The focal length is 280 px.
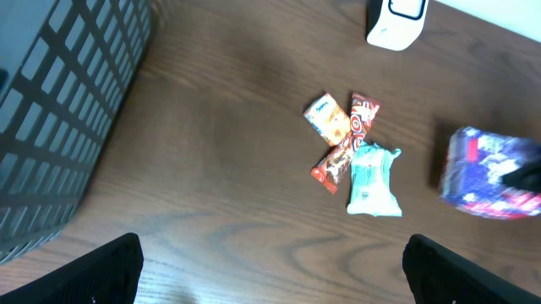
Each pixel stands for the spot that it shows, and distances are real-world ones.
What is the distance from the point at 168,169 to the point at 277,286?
23.5cm

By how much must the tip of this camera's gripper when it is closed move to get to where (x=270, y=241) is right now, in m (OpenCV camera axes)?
(-0.001, 0.101, 0.318)

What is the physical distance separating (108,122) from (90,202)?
11.2 cm

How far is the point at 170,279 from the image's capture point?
0.372 m

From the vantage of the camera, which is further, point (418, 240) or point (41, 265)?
point (41, 265)

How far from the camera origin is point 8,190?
181mm

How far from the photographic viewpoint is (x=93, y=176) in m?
0.372

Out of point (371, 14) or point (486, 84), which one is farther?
point (486, 84)

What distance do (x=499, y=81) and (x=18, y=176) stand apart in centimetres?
79.7

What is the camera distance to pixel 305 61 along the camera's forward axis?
0.482 m

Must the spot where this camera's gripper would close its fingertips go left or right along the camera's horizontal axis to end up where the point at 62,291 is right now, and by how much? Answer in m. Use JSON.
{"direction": "left", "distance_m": 0.046}

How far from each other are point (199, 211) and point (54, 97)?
24.1 cm

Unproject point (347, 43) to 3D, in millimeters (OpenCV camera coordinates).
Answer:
(140, -203, 510)

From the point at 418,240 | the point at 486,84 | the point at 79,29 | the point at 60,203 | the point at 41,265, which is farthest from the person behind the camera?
the point at 486,84

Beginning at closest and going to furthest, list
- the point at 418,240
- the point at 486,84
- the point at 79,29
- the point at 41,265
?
the point at 418,240
the point at 79,29
the point at 41,265
the point at 486,84

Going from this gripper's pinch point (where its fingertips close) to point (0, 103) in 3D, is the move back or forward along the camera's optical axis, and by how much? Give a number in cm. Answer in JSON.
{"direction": "forward", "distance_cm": 5.5}

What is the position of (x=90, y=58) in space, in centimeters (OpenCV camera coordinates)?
(-15.7, -8.1, 23.4)

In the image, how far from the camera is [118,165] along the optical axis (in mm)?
382

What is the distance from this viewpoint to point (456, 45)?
57.7cm

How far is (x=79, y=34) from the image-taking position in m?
0.203

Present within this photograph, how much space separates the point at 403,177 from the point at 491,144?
139mm

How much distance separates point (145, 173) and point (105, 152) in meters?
0.062

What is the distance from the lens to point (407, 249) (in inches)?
3.72

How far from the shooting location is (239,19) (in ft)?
1.530

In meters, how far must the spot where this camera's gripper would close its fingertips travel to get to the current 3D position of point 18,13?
0.190

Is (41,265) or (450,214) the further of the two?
(450,214)

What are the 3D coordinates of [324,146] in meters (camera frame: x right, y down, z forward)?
(0.088, -0.010, 0.463)
